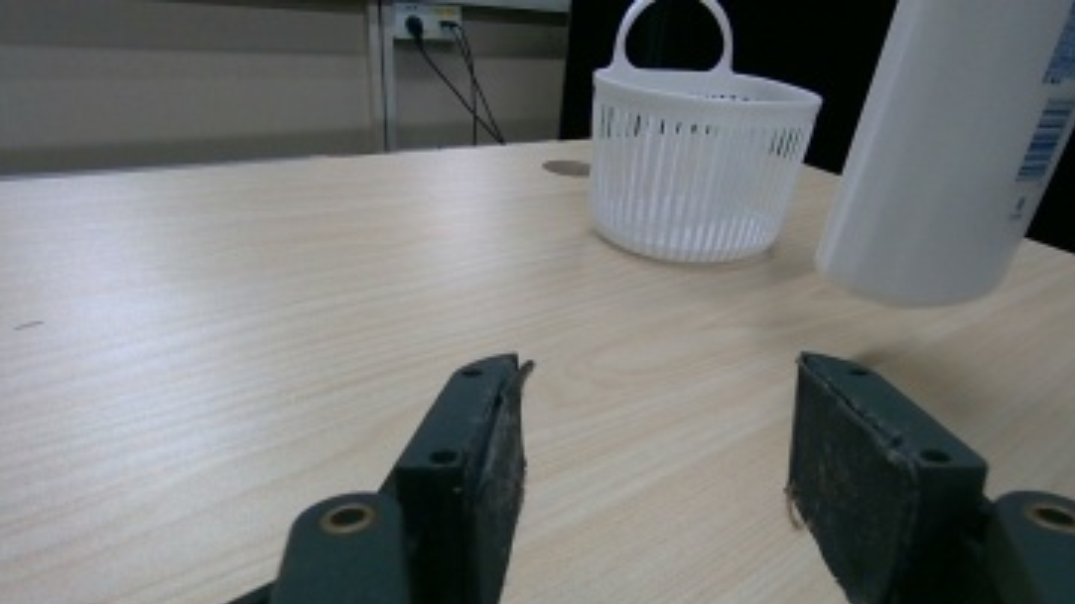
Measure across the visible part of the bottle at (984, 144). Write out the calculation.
True span ≈ 7.2 cm
Edge pixels: (864, 104), (1053, 167)
Span in pixels = √((1053 − 864)² + (167 − 104)²) = 199 px
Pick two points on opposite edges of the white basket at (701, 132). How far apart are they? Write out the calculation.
True span ≈ 12.4 cm
Edge pixels: (593, 100), (797, 166)
Span in pixels = √((797 − 593)² + (166 − 100)²) = 214 px
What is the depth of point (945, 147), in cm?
23.0
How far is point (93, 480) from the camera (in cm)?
19.2
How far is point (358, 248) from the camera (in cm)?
35.7
